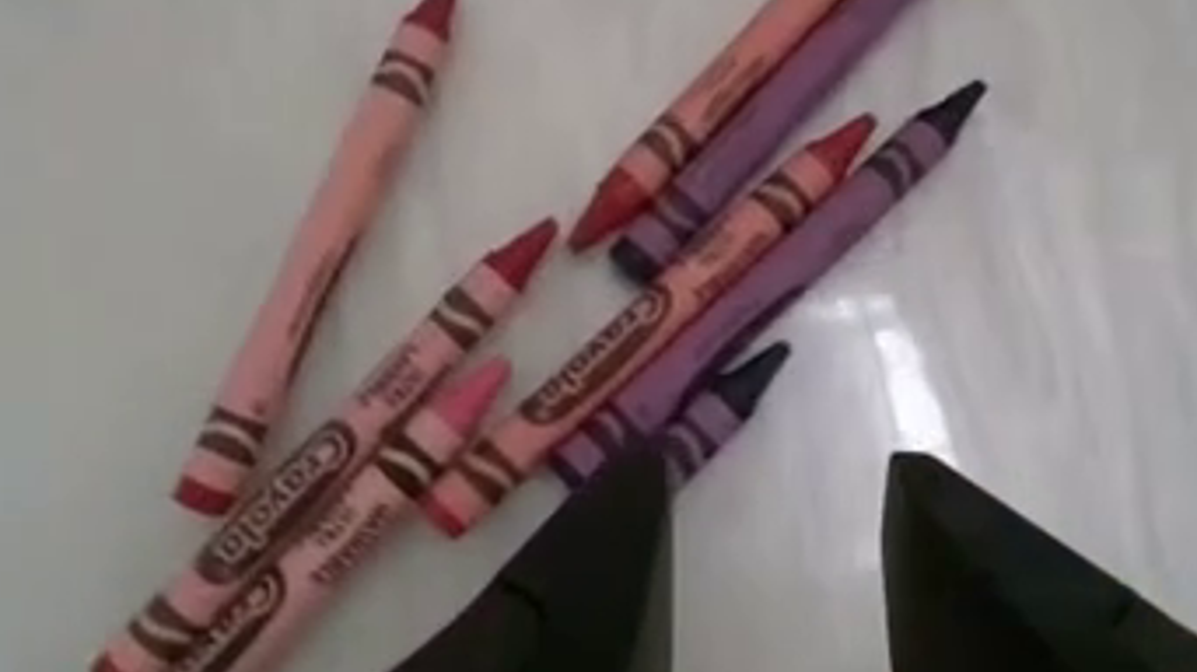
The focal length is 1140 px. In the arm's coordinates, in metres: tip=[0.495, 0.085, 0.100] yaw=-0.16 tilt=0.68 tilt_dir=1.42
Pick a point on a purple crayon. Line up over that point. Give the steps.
Purple crayon: at (673, 418)
Spot straight below the gripper: (744, 567)
Offset right in the picture ≈ -0.011 m
Offset up in the picture ≈ 0.022 m
Picture right, in the arm's axes = (cos(yaw), sin(yaw)) = (cos(-0.16), sin(-0.16)) = (0.987, -0.159)
Picture up, in the arm's axes = (-sin(yaw), cos(yaw)) = (0.159, 0.987)
Move = offset right × picture right + offset up × picture up = -0.011 × (0.987, -0.159) + 0.022 × (0.159, 0.987) = (-0.007, 0.023) m
Goal = tip + move = (0.495, 0.085) + (-0.007, 0.023) = (0.488, 0.108) m
Distance to move = √((-0.007)² + 0.023²) = 0.024 m
Lined up before the move (within 0.02 m)? 0.024 ≥ 0.02, so no
